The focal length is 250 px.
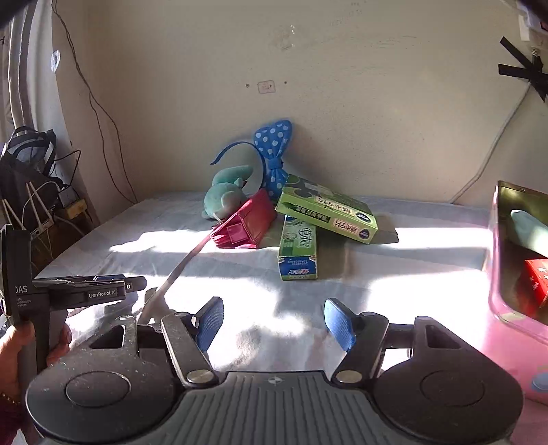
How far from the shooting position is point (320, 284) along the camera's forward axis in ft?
0.857

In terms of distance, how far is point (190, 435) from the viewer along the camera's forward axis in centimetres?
3.7

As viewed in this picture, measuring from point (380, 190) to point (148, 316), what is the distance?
419 millimetres

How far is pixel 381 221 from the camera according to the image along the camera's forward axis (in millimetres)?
354

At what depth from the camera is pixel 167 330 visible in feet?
0.260

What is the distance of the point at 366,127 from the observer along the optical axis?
1.250 feet

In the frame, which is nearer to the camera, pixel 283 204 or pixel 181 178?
pixel 283 204

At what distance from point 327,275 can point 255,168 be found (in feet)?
1.053

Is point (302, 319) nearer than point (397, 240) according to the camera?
Yes

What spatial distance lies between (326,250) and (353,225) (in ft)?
0.149

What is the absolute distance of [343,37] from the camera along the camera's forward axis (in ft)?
0.995

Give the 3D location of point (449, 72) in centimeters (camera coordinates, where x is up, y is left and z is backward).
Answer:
(26.4, -26.9, -26.1)

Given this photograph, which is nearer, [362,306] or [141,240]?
[362,306]

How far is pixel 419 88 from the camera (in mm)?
303

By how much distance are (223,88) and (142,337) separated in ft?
1.650

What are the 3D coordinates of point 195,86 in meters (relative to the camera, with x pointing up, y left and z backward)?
(0.334, 0.176, -0.457)

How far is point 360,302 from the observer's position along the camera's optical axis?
229 mm
